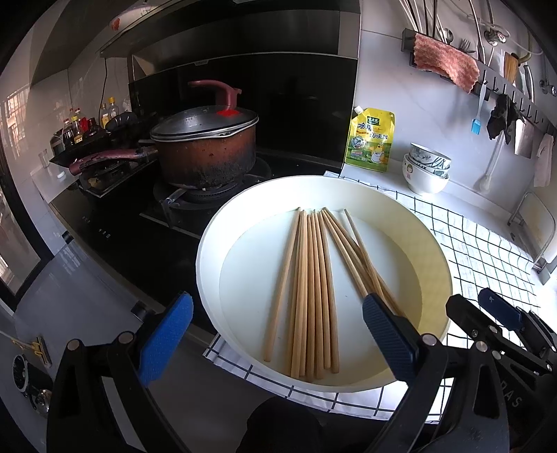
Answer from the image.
So how far is the spot at pixel (382, 67) from the basin near (432, 251)?
[A] 0.224 m [B] 0.102 m [C] 0.492 m
Answer: C
what is distance of the spot at pixel (320, 52) to the camera
[A] 0.085 m [B] 0.179 m [C] 0.377 m
Answer: C
Can you tell if the basin near (432, 251) is closer to the camera than the spot at pixel (382, 67)?
[A] Yes [B] No
Answer: A
does the camera sit more than 0.11 m from the spot at pixel (330, 328)
[A] Yes [B] No
Answer: A
depth of the spot at pixel (258, 186)
[A] 0.292 m [B] 0.139 m
Answer: A
